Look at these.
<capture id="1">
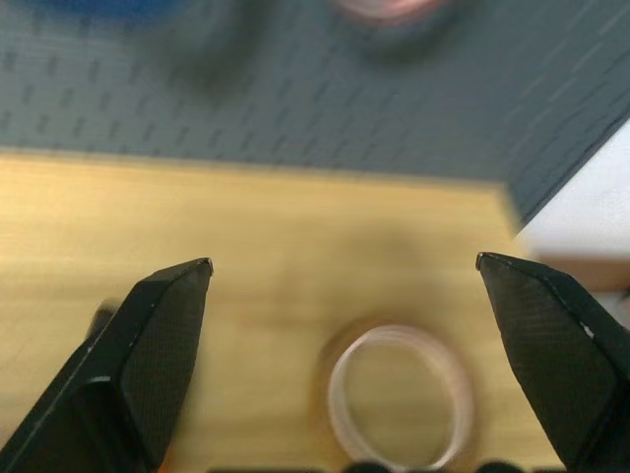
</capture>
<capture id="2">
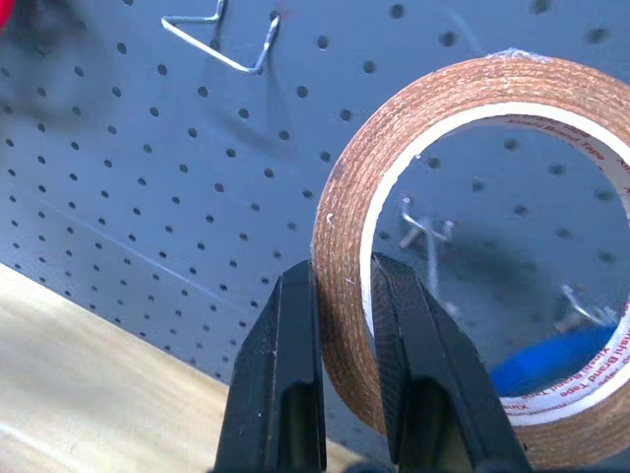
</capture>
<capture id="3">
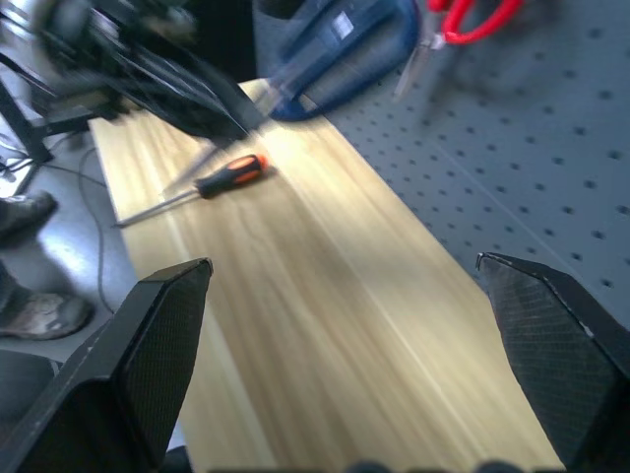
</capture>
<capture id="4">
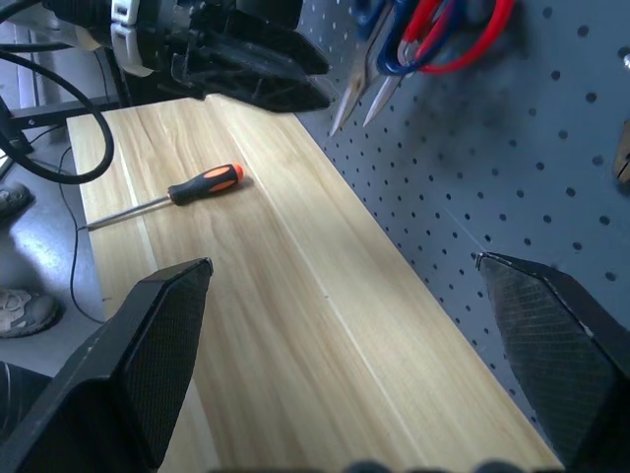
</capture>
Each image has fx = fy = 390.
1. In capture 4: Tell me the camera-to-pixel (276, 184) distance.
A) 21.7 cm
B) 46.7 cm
B
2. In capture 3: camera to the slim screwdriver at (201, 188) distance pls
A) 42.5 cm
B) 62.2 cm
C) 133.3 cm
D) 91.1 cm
A
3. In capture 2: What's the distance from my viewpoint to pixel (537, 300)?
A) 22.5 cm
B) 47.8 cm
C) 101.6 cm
A
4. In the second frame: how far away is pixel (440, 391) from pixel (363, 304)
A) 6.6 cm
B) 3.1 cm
B
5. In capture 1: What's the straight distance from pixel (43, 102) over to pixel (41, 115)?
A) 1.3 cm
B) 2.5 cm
A
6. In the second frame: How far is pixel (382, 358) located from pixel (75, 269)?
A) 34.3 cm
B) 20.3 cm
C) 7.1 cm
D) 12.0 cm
A
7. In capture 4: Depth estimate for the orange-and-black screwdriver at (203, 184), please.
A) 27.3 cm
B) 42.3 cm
B
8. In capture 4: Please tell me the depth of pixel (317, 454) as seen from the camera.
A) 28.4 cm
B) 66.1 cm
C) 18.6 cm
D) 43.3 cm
A
